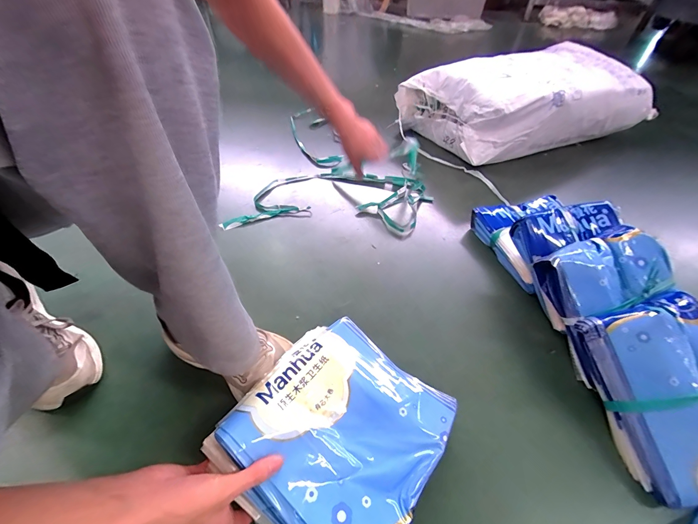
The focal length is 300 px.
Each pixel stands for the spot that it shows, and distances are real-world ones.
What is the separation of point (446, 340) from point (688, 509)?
0.329 metres

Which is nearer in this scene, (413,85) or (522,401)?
(522,401)

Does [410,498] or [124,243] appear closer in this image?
[124,243]

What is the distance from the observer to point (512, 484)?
15.62 inches

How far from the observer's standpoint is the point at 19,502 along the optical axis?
0.228 m

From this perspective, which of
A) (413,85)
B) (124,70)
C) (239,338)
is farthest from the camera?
(413,85)

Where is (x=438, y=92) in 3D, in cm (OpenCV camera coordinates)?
(26.2, -49.6, 88.5)

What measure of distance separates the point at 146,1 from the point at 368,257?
542 mm

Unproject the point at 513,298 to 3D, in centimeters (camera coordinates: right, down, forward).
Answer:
(32.6, 7.2, 59.8)

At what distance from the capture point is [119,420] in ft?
1.411

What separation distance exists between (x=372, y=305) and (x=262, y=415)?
0.280 metres

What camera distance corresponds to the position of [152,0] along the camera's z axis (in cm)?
15.0

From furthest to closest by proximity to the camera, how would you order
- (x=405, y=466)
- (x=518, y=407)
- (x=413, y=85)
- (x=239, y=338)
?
1. (x=413, y=85)
2. (x=518, y=407)
3. (x=405, y=466)
4. (x=239, y=338)

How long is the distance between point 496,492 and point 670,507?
0.201 meters

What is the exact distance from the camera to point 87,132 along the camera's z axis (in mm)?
175

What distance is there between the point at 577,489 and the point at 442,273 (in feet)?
1.248

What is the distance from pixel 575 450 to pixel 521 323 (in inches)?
7.91

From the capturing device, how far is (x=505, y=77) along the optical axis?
0.808 meters

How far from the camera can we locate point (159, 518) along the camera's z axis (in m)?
0.260

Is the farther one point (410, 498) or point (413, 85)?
point (413, 85)

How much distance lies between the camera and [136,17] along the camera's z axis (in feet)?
0.474

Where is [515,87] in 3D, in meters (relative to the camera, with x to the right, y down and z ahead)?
(0.453, -0.474, 0.820)

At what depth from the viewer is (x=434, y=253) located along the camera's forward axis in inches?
26.75
